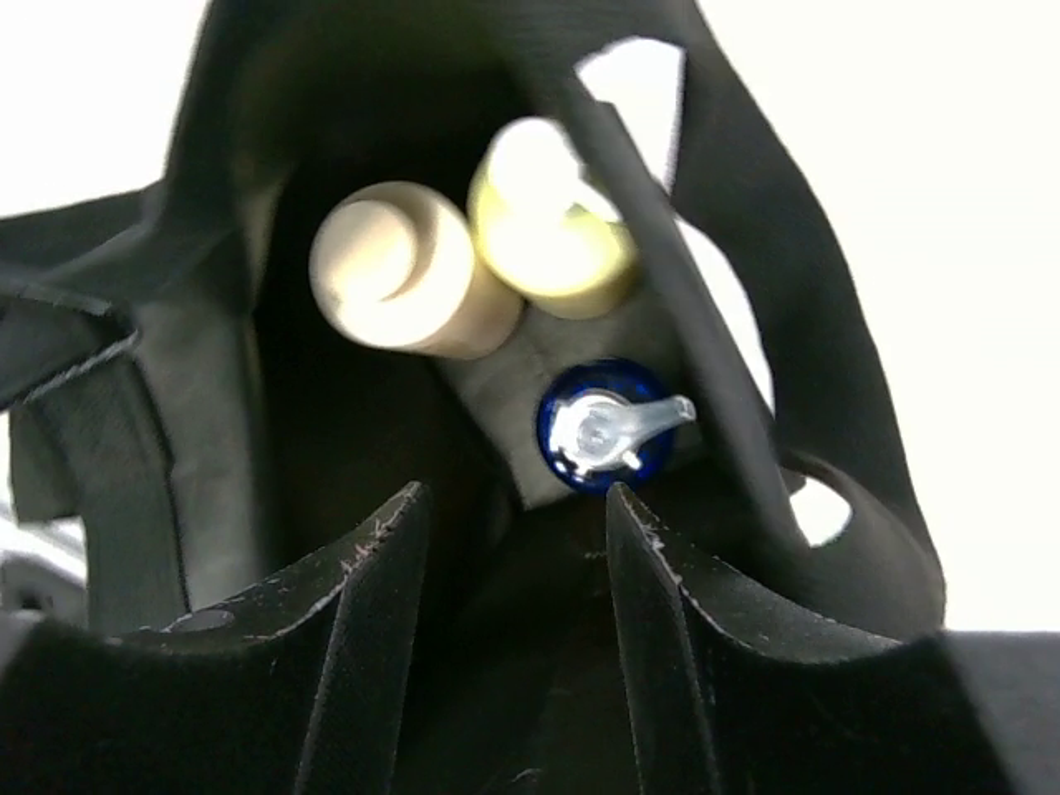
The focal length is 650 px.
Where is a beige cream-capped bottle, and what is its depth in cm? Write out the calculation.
Pixel: (399, 267)
Opposite edges: (339, 332), (471, 238)
Size in pixels = √((471 - 339)² + (332 - 238)²) = 162 px
Actual size ≈ 6.8 cm
Distance = focal length × actual size / size in pixels = 650 × 6.8 / 162 = 27.3 cm
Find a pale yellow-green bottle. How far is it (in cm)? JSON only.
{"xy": [547, 217], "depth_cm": 25.6}
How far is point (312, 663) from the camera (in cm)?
6.9
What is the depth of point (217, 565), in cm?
20.2
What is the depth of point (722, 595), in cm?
8.5
